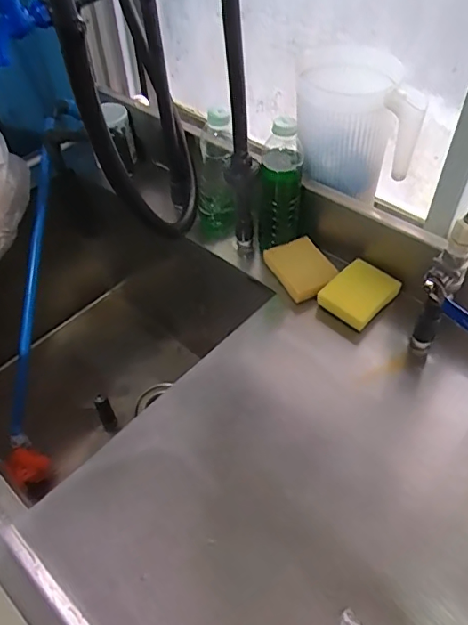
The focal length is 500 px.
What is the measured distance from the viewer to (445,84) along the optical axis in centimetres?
65.7

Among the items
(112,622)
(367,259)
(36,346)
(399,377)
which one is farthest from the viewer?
(36,346)

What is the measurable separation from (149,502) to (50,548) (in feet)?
0.359

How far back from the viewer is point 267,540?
50.5 centimetres

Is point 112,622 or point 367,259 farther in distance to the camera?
point 367,259

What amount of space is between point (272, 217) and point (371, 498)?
0.406 meters

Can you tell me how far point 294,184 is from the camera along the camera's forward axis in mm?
704

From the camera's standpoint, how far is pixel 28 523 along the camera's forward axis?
1.764ft

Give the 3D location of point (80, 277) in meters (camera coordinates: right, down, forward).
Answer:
(-0.369, -0.084, 1.194)

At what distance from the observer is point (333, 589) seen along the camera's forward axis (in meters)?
0.481

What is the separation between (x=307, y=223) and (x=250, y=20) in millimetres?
345

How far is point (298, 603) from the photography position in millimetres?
474

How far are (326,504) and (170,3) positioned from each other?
86.4cm

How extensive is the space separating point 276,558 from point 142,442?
0.200 m

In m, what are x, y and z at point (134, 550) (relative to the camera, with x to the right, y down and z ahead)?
(-0.102, 0.246, 0.513)

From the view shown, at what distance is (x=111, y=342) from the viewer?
3.848 ft

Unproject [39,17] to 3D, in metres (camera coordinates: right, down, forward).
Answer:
(-0.215, -0.325, 0.549)

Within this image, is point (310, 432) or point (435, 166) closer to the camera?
point (310, 432)

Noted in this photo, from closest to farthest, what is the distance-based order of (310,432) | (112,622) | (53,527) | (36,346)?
(112,622) < (53,527) < (310,432) < (36,346)

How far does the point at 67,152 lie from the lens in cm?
101.0

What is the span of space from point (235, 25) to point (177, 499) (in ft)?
1.716

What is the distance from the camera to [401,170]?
0.689m

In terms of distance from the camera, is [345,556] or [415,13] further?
[415,13]
